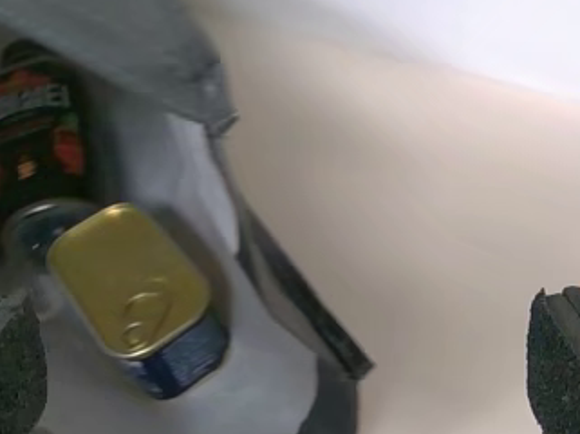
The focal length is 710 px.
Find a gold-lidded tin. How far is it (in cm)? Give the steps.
Position in the image: (138, 292)
Edge pixels: (90, 217), (198, 380)
Span in the image = sqrt((198 - 90)^2 + (380 - 217)^2) = 196 px
Physical span: about 10.4 cm
Distance = focal length * physical span / span in the image = 710 * 10.4 / 196 = 37.7 cm
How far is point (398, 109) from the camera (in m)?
0.461
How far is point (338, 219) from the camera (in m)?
0.418
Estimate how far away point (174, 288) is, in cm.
35.2
